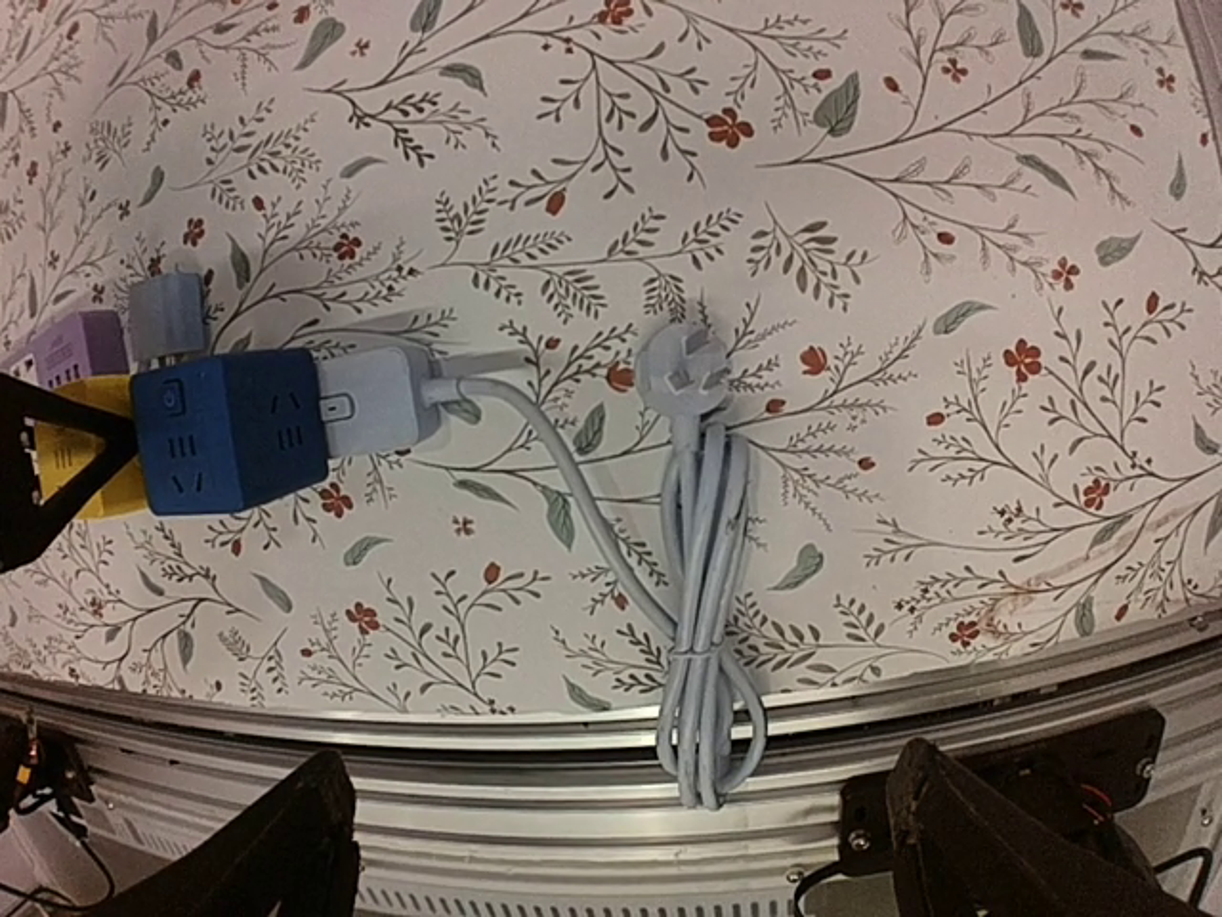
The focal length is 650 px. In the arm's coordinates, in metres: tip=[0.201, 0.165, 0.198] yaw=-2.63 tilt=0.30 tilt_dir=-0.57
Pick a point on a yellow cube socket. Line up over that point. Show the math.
Yellow cube socket: pixel (65, 449)
Going straight down, the gripper lands at: (679, 516)
Offset right in the picture ≈ -0.249 m
Offset up in the picture ≈ 0.041 m
Picture right, in the arm's axes = (cos(yaw), sin(yaw)) = (cos(-2.63), sin(-2.63)) = (-0.872, -0.490)
Picture up, in the arm's axes = (-sin(yaw), cos(yaw)) = (0.490, -0.872)
Move = offset right · picture right + offset up · picture up = -0.249 · (-0.872, -0.490) + 0.041 · (0.490, -0.872) = (0.237, 0.086) m
Target = tip + move = (0.201, 0.165) + (0.237, 0.086) = (0.438, 0.251) m
Distance to move = √(0.237² + 0.086²) = 0.252 m
Lined up already (within 0.02 m)? 0.252 ≥ 0.02, so no
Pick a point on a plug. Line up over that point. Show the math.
Plug: pixel (684, 358)
Going straight down, the gripper lands at: (679, 516)
Offset right in the picture ≈ 0.003 m
Offset up in the picture ≈ 0.062 m
Picture right, in the arm's axes = (cos(yaw), sin(yaw)) = (cos(-2.63), sin(-2.63)) = (-0.872, -0.490)
Picture up, in the arm's axes = (-sin(yaw), cos(yaw)) = (0.490, -0.872)
Move = offset right · picture right + offset up · picture up = 0.003 · (-0.872, -0.490) + 0.062 · (0.490, -0.872) = (0.028, -0.056) m
Target = tip + move = (0.201, 0.165) + (0.028, -0.056) = (0.229, 0.109) m
Distance to move = √(0.028² + (-0.056)²) = 0.063 m
Lined up already (within 0.02 m)? 0.063 ≥ 0.02, so no
